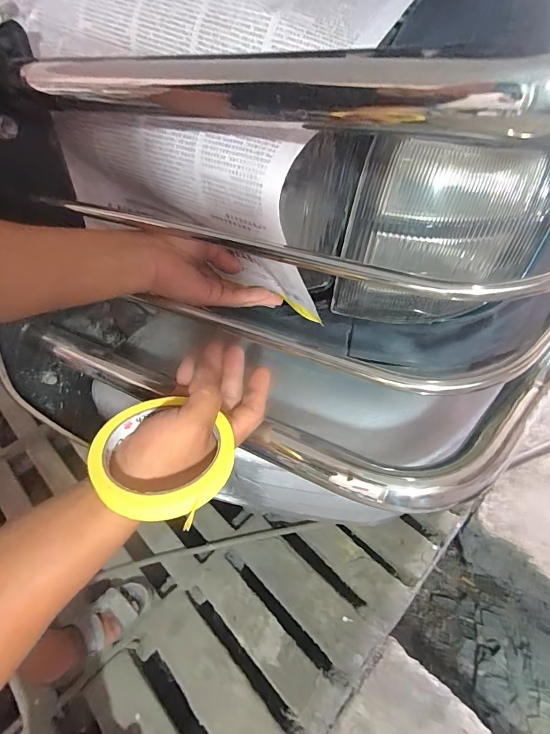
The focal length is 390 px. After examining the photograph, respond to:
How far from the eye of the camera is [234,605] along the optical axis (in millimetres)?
968

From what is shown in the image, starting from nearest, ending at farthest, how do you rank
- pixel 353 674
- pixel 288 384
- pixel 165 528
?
pixel 288 384
pixel 353 674
pixel 165 528

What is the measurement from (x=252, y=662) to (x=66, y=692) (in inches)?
16.27

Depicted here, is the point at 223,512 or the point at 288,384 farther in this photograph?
the point at 223,512

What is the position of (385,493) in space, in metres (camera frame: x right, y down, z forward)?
(0.085, 0.098, 0.305)

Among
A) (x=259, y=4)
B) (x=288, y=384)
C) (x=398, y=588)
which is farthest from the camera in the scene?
(x=398, y=588)

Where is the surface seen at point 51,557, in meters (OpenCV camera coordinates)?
(-0.135, 0.115, 0.237)

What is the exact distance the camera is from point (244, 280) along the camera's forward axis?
0.432 metres

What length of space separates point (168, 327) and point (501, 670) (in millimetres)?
1212

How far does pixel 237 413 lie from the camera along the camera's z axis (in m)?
0.323

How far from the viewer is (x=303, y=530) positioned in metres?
1.086

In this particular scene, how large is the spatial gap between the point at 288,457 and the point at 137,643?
0.892m

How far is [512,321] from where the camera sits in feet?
1.309

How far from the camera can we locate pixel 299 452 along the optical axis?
332 millimetres

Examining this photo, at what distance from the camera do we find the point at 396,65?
19.6cm

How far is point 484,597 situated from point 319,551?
1.739ft

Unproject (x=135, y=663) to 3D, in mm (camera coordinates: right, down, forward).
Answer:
(-320, 680, 906)

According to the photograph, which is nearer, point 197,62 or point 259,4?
point 197,62

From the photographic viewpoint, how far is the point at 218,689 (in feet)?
2.805

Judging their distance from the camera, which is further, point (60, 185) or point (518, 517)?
point (518, 517)

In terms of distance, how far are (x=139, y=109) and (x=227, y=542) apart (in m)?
1.022

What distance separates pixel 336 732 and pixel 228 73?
1.090 meters

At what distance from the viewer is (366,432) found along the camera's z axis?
40.1 cm
